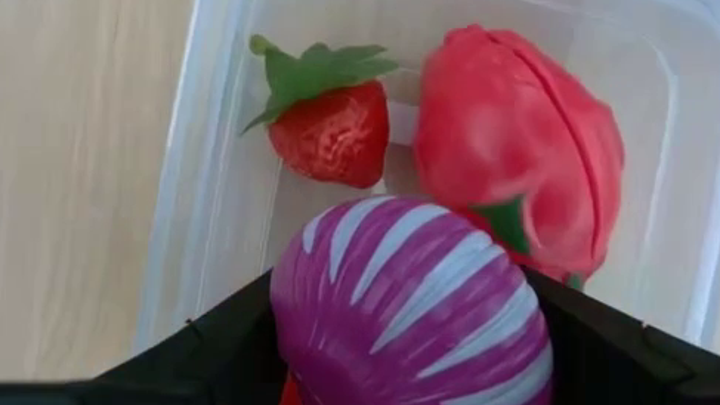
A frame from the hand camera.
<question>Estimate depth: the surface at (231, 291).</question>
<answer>141 mm.</answer>
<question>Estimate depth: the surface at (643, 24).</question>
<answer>159 mm.</answer>
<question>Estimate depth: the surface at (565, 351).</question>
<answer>78 mm.</answer>
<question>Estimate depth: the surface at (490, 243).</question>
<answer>76 mm.</answer>
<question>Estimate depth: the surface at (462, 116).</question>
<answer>108 mm.</answer>
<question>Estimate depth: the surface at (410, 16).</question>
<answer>143 mm.</answer>
